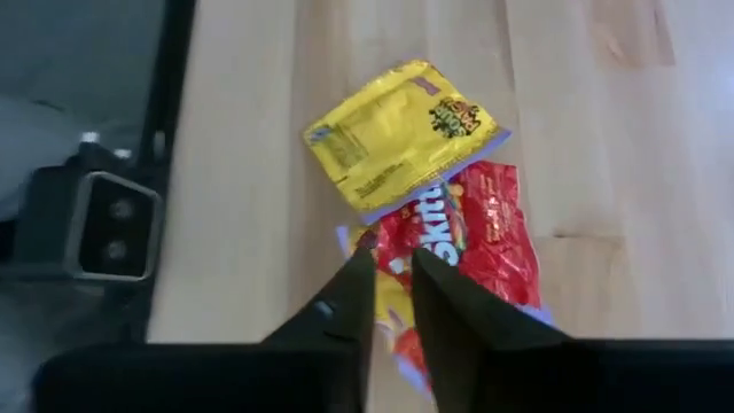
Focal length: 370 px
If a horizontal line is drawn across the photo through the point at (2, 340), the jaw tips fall above it.
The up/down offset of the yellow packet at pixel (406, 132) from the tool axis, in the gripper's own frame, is 25 millimetres up.
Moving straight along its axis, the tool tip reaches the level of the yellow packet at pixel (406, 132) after 86 millimetres.
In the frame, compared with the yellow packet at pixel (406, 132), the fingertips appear lower.
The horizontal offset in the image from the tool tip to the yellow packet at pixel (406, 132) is 9 millimetres to the right.
